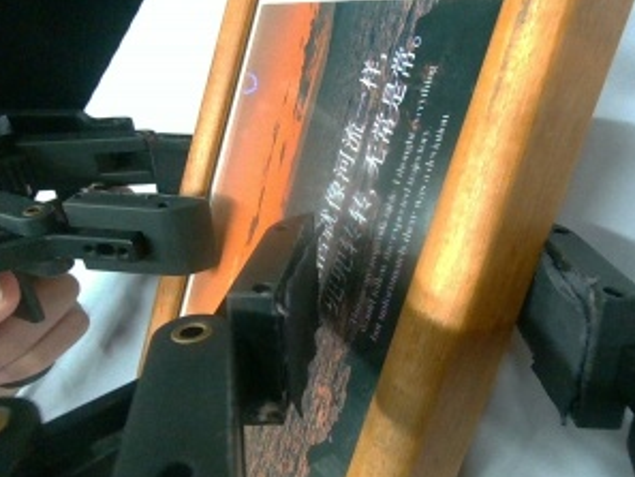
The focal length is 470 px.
How far away from the viewer does the spot at pixel x=569, y=360 sit?
a) 0.047 meters
b) 0.068 meters
b
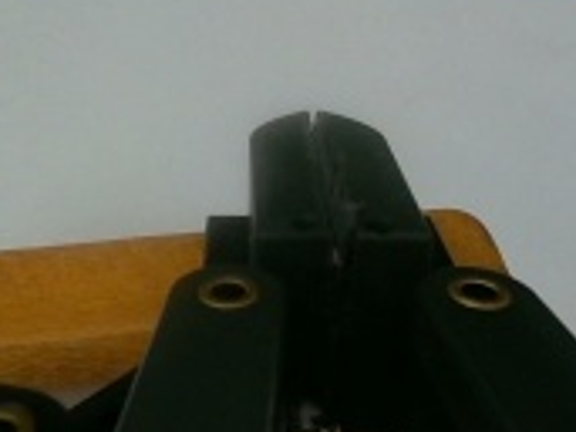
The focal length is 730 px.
How far away from the viewer does the spot at pixel x=244, y=136 sit?
a) 0.292 meters
b) 0.138 meters
a
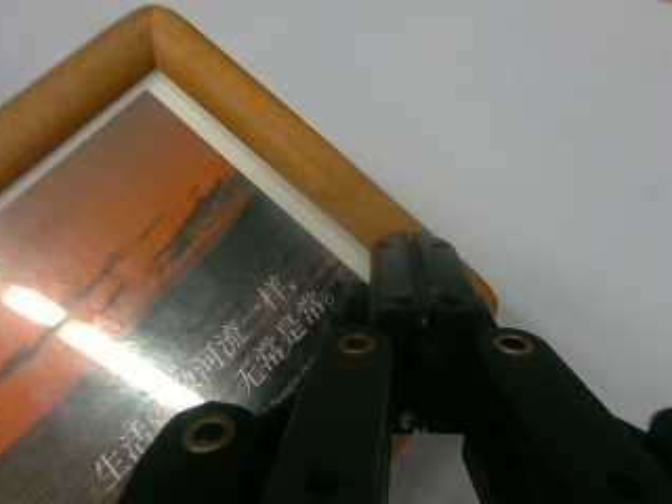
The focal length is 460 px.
How far away from the viewer does the spot at pixel x=51, y=206 sit?
a) 0.225 meters
b) 0.091 meters
c) 0.143 meters
d) 0.058 meters
b
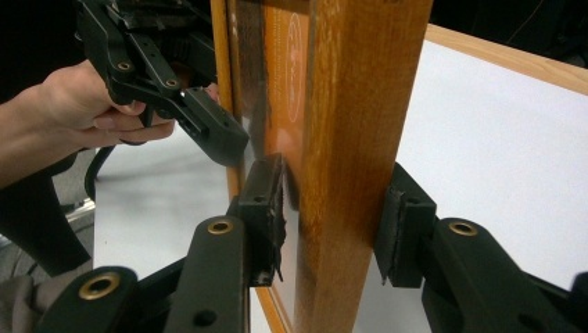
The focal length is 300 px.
How far away from the viewer does the spot at pixel x=325, y=203 sit?
a) 0.028 meters
b) 0.072 meters
c) 0.045 meters
d) 0.117 meters
b
